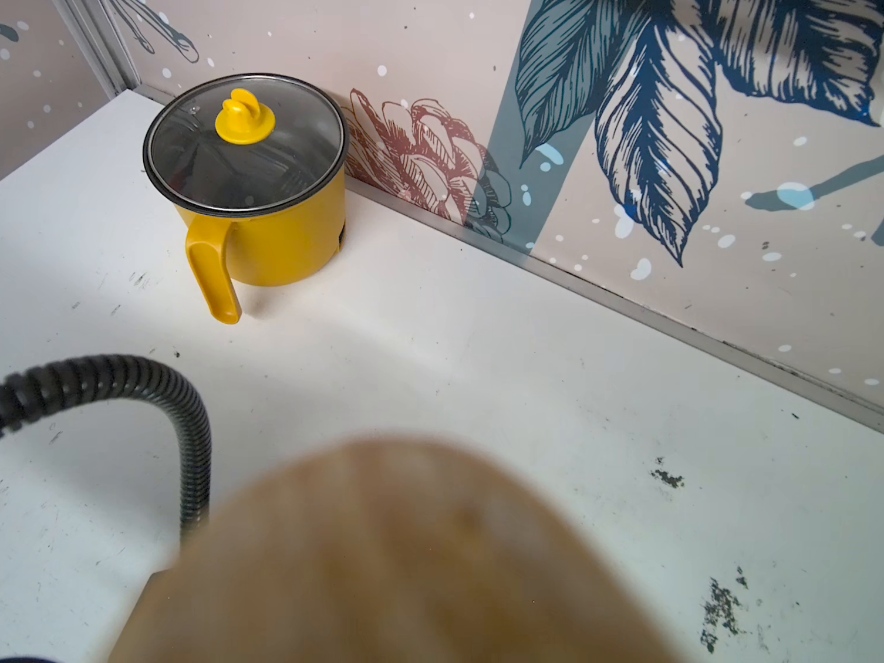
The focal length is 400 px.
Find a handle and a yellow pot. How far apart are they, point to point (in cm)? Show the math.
Handle: at (208, 233), depth ≈ 30.5 cm
Yellow pot: at (247, 175), depth ≈ 32.4 cm
Gap in the image plane ≈ 5.3 cm
Depth gap = 32.4 - 30.5 = 1.9 cm
Distance = √(gap in the image plane² + depth gap²) = √(5.3² + 1.9²) = 5.6 cm
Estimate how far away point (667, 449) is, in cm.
36.5
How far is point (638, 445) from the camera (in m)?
0.36
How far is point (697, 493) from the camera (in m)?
0.35
